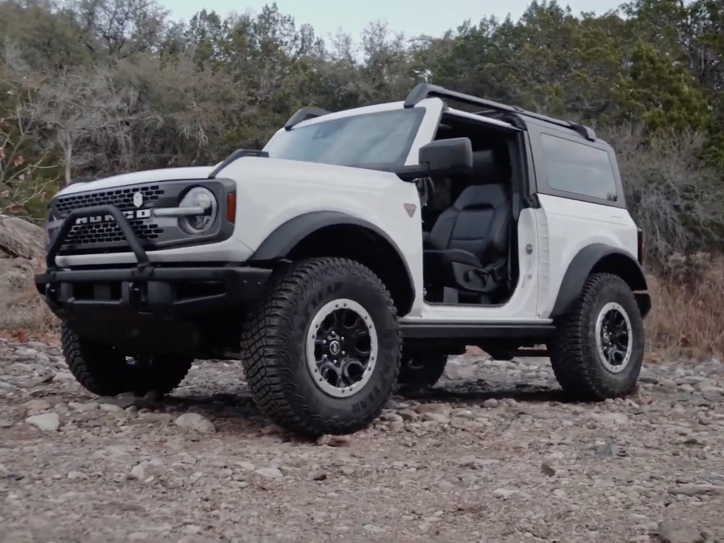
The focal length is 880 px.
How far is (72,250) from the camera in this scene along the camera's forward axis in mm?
4223

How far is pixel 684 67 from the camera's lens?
26.9 metres

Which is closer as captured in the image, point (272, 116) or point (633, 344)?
point (633, 344)

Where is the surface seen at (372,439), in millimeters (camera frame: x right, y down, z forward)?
(48, 781, 4083)

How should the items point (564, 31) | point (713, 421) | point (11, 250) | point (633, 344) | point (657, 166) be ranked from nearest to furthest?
point (713, 421)
point (633, 344)
point (11, 250)
point (657, 166)
point (564, 31)

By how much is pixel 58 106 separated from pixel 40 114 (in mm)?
6253

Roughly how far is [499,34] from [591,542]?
3269 cm

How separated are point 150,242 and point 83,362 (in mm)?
1303

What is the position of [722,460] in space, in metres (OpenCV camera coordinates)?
(1.52, 0.79, 3.73)

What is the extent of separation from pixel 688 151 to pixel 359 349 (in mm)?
22413

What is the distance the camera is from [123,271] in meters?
3.84

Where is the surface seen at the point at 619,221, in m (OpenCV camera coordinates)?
(1.85, -0.36, 6.34)

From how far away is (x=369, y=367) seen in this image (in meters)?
4.11

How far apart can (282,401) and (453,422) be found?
1.16m

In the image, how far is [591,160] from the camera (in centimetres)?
640

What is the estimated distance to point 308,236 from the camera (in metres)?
4.04

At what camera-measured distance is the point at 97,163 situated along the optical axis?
2750 centimetres

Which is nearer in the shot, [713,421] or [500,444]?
[500,444]

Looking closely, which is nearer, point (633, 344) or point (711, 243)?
point (633, 344)

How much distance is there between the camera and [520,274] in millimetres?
5545

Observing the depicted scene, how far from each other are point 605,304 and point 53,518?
408cm

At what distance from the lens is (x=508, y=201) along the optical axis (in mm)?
5814

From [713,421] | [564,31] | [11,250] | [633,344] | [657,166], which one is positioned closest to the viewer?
[713,421]
